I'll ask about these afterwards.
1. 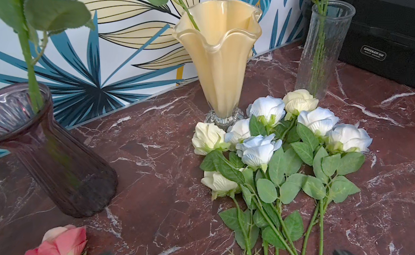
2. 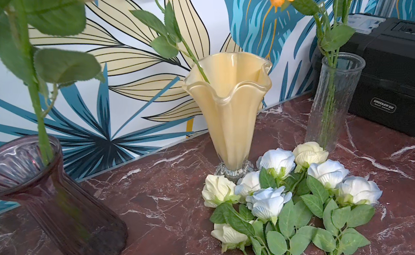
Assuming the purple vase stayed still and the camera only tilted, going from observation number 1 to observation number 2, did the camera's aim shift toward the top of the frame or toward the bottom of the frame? toward the top of the frame
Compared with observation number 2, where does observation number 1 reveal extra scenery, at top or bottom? bottom
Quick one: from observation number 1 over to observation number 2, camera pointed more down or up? up
